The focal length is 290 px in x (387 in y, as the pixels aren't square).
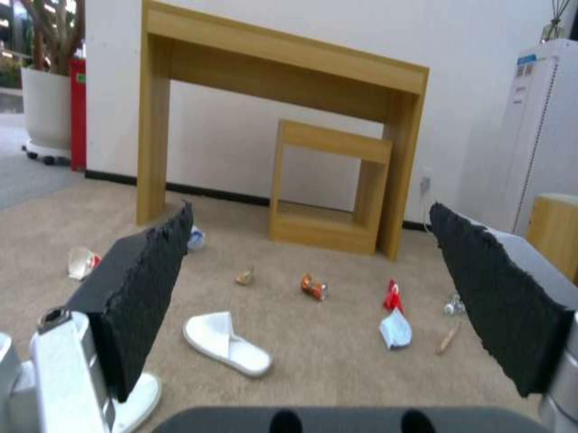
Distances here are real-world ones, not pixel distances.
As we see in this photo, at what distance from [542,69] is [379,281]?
1.370 m

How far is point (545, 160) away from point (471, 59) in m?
0.774

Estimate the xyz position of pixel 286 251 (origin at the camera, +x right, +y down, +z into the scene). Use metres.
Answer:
(-0.015, 0.135, 1.453)

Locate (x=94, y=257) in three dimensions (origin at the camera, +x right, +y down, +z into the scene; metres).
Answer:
(-0.649, 0.103, 0.955)

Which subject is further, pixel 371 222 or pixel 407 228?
pixel 407 228

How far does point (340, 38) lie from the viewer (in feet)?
6.499

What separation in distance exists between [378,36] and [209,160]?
134.0cm

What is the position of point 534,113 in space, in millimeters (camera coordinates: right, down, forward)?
(1412, -444, 1659)

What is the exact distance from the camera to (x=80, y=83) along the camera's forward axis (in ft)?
6.337

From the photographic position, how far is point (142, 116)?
132.2cm

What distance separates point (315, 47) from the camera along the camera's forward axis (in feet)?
4.495

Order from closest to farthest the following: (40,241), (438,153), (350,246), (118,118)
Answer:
(40,241) → (350,246) → (118,118) → (438,153)

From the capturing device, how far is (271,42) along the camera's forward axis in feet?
4.407

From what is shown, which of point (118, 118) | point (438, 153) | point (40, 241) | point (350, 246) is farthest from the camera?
point (438, 153)

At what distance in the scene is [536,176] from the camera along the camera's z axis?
168.0 centimetres

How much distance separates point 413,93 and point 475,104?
105.8 centimetres

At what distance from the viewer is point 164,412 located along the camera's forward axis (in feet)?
1.972

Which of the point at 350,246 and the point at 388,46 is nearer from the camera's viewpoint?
the point at 350,246

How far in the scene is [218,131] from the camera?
1.985 meters

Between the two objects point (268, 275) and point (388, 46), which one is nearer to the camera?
point (268, 275)

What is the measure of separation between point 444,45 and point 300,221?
150.0 centimetres

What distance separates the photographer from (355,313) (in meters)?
1.059

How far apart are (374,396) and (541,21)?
256.2cm
